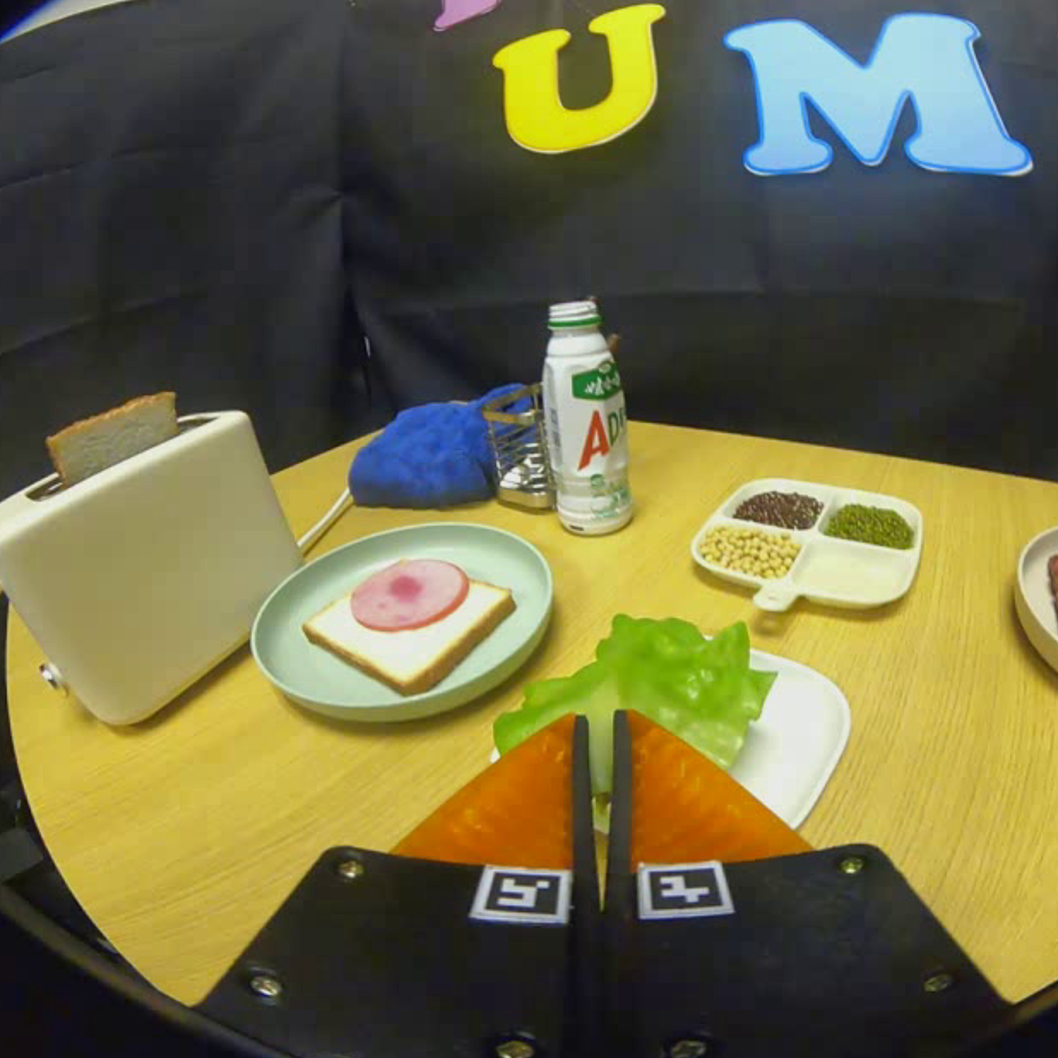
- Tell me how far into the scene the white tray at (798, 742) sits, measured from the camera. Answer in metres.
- 0.237 metres.
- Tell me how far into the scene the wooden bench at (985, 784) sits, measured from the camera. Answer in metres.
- 0.190 metres.
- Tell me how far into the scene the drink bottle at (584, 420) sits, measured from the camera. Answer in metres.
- 0.424 metres.
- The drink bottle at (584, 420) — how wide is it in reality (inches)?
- 2.7 inches.
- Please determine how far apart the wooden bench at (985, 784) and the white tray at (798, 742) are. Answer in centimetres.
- 10.5 centimetres.
